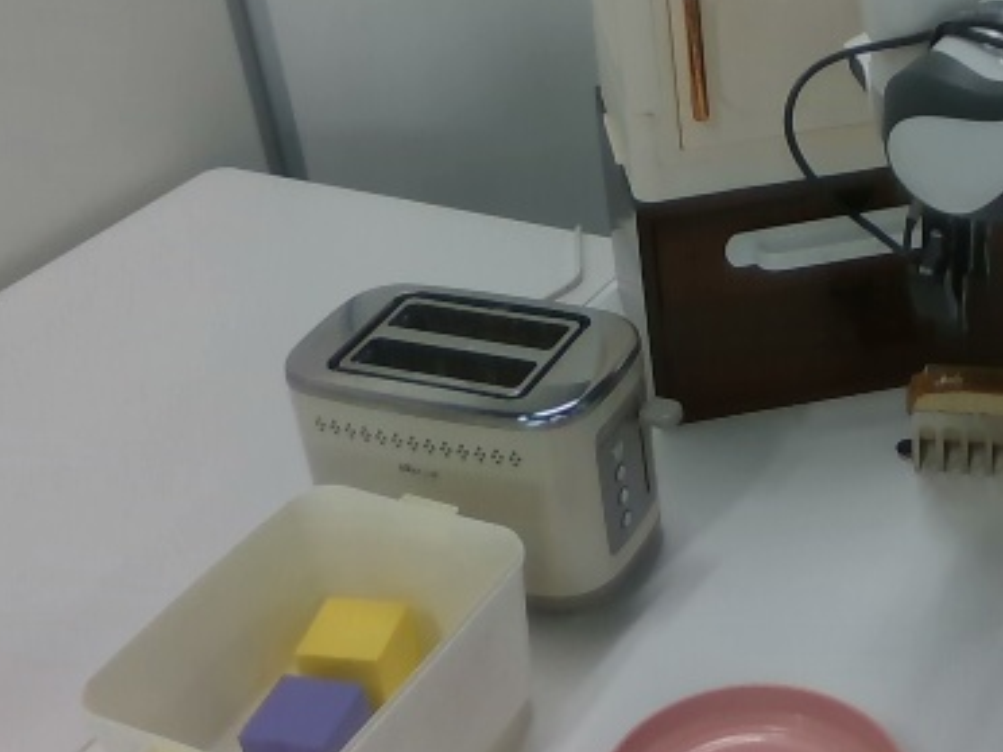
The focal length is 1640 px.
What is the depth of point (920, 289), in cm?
111.7
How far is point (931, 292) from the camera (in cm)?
111.9
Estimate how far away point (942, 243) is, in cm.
110.8
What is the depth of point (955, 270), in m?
1.140
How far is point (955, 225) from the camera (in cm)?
110.2
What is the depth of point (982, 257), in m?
1.207
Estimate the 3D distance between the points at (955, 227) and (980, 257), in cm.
11.1
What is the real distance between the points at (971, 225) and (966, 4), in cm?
20.2
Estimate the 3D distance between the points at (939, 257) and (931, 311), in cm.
5.3
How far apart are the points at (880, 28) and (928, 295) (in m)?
0.210
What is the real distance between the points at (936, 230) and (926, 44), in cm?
16.7
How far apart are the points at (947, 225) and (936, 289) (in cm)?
4.4
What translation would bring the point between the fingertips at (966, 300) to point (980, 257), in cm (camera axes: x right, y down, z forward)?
1.0, -3.2, -0.2
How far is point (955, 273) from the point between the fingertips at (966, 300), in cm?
7.3
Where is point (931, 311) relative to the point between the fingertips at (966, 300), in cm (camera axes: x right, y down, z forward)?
-3.6, 1.0, -6.7
